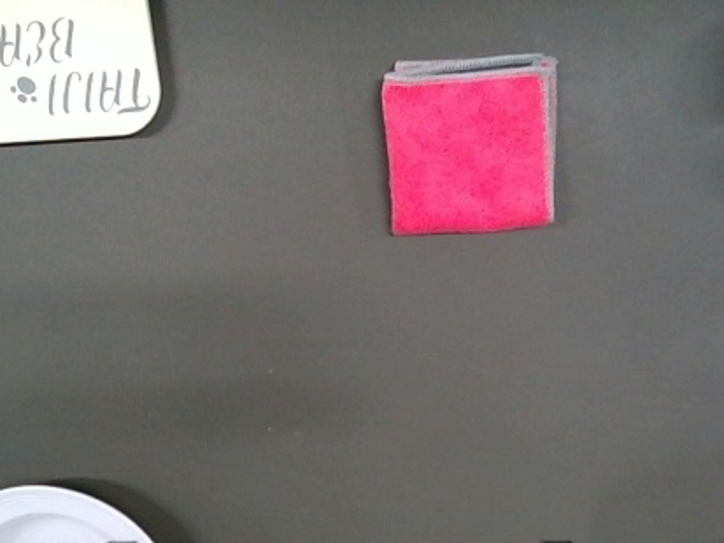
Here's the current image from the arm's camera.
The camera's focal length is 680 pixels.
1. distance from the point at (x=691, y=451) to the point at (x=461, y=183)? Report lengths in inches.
approx. 11.8 in
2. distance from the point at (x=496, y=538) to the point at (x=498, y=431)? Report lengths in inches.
approx. 4.1 in
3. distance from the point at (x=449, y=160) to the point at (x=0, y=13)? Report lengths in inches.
approx. 13.6 in
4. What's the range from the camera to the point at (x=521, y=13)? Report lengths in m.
approx. 0.490 m
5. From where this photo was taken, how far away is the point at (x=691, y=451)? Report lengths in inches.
approx. 21.6 in
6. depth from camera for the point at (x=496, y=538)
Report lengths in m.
approx. 0.579 m
